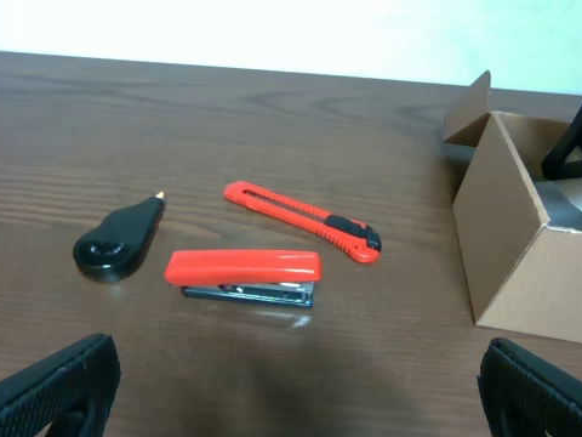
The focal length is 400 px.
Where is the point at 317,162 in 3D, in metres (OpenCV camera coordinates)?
(0.028, -0.059, 0.414)

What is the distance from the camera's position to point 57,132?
16.79 inches

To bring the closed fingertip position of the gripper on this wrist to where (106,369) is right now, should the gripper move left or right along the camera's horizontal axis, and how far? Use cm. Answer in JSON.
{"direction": "left", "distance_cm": 4.5}

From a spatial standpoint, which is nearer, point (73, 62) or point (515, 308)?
point (515, 308)

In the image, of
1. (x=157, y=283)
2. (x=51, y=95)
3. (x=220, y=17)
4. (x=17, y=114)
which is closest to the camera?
(x=157, y=283)

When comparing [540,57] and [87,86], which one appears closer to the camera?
[87,86]

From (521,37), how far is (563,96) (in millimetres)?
120

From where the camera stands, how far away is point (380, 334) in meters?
0.266

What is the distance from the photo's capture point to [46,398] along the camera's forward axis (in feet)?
0.234

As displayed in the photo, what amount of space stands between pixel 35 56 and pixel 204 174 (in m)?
0.389

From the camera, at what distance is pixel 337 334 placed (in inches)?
10.40

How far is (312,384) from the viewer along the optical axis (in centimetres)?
23.8

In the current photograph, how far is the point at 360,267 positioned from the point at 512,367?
0.228 metres

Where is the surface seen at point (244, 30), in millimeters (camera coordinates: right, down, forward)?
(-66, -265, 556)

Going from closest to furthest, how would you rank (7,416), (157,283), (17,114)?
1. (7,416)
2. (157,283)
3. (17,114)

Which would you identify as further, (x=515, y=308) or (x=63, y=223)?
(x=63, y=223)

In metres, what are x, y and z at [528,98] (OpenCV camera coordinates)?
(0.351, -0.177, 0.573)

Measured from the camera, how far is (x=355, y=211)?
359 millimetres

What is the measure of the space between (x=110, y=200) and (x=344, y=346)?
0.237 metres

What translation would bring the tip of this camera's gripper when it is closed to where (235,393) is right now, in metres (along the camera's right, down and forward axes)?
(-0.033, 0.069, 0.136)

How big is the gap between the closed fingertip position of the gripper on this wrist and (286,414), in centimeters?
15.0

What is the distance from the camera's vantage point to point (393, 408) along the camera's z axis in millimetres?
230

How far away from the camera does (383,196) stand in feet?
1.241

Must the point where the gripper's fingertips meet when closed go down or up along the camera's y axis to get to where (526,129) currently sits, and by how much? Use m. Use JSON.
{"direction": "up", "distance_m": 0.106}

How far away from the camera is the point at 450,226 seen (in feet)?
1.156

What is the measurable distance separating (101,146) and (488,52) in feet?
1.755

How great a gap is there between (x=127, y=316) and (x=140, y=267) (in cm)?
4.2
